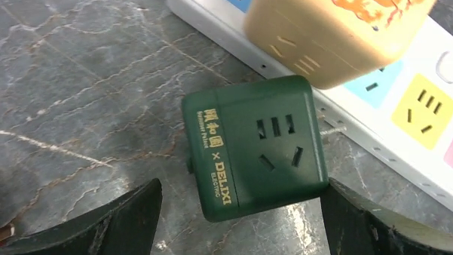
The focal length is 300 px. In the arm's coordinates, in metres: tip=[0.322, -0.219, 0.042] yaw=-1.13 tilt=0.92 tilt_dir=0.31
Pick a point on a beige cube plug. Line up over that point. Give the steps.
Beige cube plug: pixel (335, 24)
Going straight down, the gripper lands at: (240, 186)
Gap right in the picture ≈ 0.023 m
Gap up in the picture ≈ 0.059 m
Picture right, in the arm's axes = (cos(yaw), sin(yaw)) = (cos(-1.13), sin(-1.13)) = (0.427, -0.904)
Picture up, in the arm's axes = (-sin(yaw), cos(yaw)) = (0.904, 0.427)
Move = gap right × picture right + gap up × picture up = 0.023 × (0.427, -0.904) + 0.059 × (0.904, 0.427) = (0.063, 0.004) m
New position = tip + move = (0.322, -0.219) + (0.063, 0.004) = (0.385, -0.215) m
Distance to move = √(0.063² + 0.004²) = 0.063 m
Lined up already (within 0.02 m)? 0.063 ≥ 0.02, so no
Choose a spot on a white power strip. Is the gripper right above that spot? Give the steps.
White power strip: pixel (439, 159)
Going straight down, the gripper lands at: (240, 186)
Gap right in the picture ≈ 0.118 m
Gap up in the picture ≈ 0.013 m
Picture right, in the arm's axes = (cos(yaw), sin(yaw)) = (cos(-1.13), sin(-1.13)) = (0.427, -0.904)
Picture up, in the arm's axes = (-sin(yaw), cos(yaw)) = (0.904, 0.427)
Move = gap right × picture right + gap up × picture up = 0.118 × (0.427, -0.904) + 0.013 × (0.904, 0.427) = (0.062, -0.101) m
New position = tip + move = (0.322, -0.219) + (0.062, -0.101) = (0.384, -0.320) m
Distance to move = √(0.062² + (-0.101)²) = 0.119 m
Lined up (within 0.02 m)? 0.119 ≥ 0.02, so no
